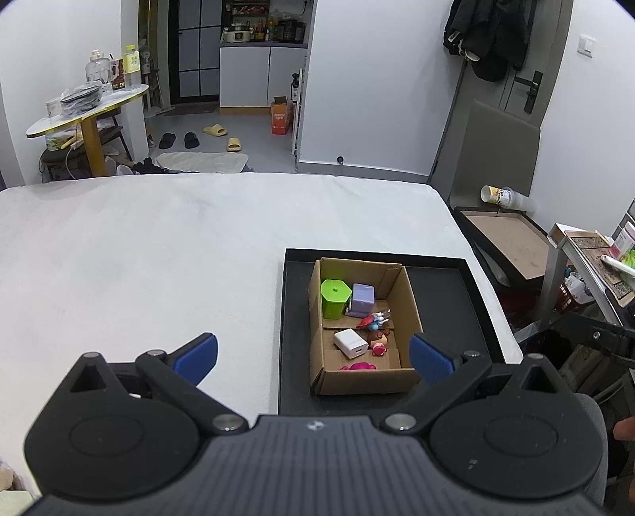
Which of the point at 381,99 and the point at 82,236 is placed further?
the point at 381,99

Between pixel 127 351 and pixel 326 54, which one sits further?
pixel 326 54

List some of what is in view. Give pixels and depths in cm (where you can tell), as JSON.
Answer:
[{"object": "green hexagonal container", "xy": [335, 298], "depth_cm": 45.0}, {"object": "pink toy", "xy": [359, 366]}, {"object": "cardboard box", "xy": [409, 302], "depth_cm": 42.4}, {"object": "black tray", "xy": [449, 302], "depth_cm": 53.4}, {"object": "white table", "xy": [159, 254], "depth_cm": 55.3}, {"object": "white charger", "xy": [350, 342], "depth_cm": 42.0}]

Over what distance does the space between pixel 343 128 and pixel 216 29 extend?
6.375 ft

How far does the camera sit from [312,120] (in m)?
1.497

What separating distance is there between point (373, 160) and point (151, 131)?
1.818 metres

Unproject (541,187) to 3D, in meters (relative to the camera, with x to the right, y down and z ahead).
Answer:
(0.852, -0.295, 0.841)

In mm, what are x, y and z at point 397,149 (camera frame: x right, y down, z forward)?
(500, -701, 1631)

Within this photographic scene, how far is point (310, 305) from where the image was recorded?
1.544ft

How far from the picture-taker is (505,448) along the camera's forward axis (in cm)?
4.4

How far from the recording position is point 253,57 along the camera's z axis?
6.619ft

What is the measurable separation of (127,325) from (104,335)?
4.9 centimetres

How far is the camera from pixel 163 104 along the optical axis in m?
2.475

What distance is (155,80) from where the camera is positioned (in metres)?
2.245

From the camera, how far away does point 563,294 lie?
21.42 inches

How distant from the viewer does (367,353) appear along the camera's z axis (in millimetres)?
433

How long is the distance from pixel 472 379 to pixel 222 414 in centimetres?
6.9

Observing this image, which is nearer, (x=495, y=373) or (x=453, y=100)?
(x=495, y=373)
